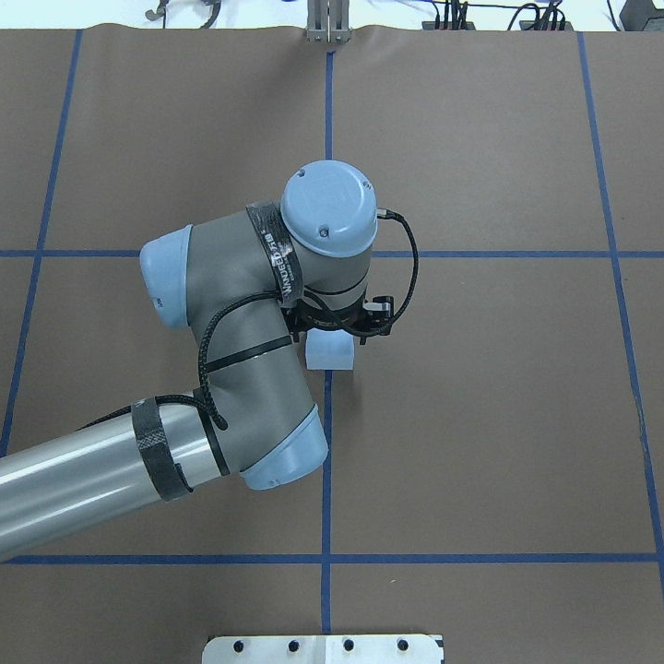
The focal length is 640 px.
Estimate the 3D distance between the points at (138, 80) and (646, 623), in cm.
101.8
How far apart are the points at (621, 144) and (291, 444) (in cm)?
74.9
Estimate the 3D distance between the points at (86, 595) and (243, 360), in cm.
42.4
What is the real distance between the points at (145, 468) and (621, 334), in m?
0.651
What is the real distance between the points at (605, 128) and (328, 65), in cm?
43.7
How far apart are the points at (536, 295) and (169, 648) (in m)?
0.632
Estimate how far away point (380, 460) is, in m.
0.800
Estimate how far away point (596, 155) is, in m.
0.964
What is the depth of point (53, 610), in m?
0.733
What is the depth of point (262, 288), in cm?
51.7
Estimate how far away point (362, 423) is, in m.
0.820
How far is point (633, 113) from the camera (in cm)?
98.3
